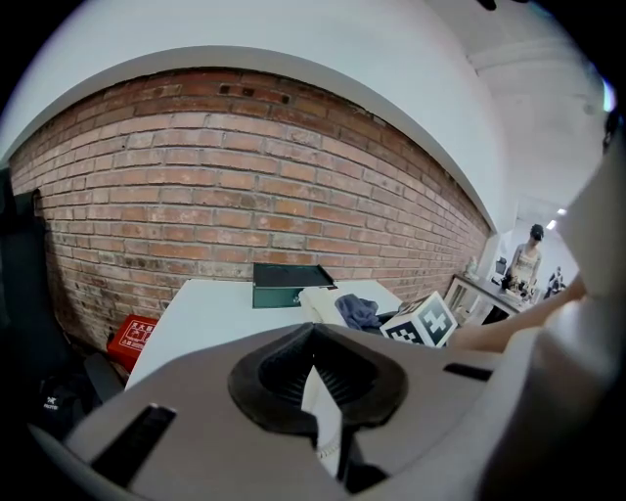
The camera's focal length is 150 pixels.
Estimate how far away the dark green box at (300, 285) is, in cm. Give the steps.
True span ≈ 22.1 cm
Endpoints: (253, 285), (330, 285)
Span in the image = 330 − 253 = 77 px
Depth = focal length × true span / span in the image = 150 × 22.1 / 77 = 43.1 cm
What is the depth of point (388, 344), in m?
0.069
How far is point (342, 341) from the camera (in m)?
0.078
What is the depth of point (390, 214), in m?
0.615
